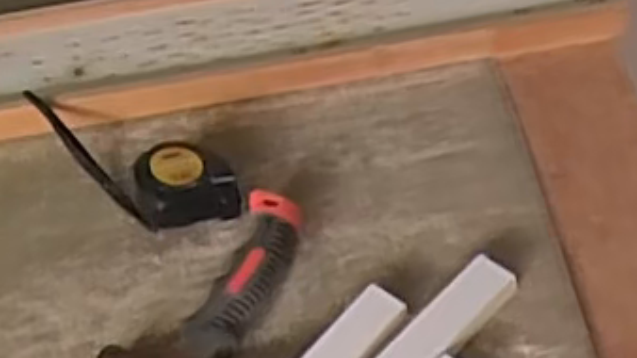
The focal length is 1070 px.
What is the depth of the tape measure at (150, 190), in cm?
76.6
